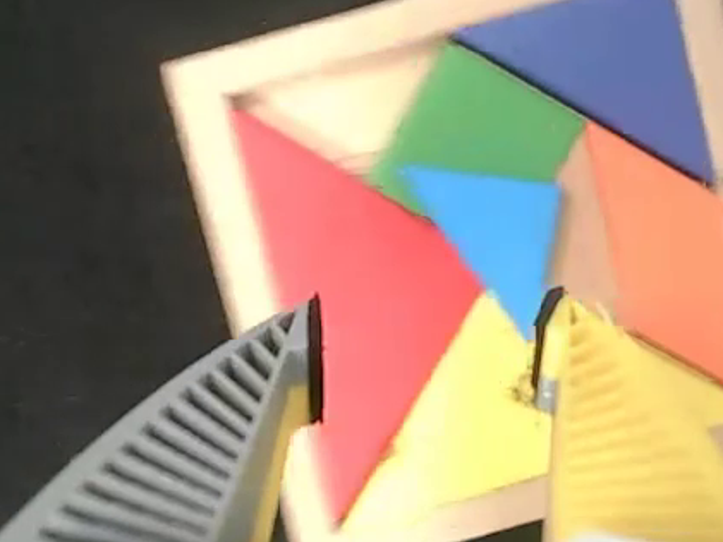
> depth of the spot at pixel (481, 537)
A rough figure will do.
Looks like 19 cm.
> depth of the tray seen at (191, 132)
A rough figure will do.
It's roughly 17 cm from the lens.
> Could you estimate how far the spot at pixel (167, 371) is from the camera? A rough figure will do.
It's 18 cm away.
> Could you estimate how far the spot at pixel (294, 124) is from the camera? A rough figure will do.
About 17 cm from the camera.
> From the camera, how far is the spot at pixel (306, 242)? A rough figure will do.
17 cm.
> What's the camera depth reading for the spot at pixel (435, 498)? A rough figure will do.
Depth: 19 cm.
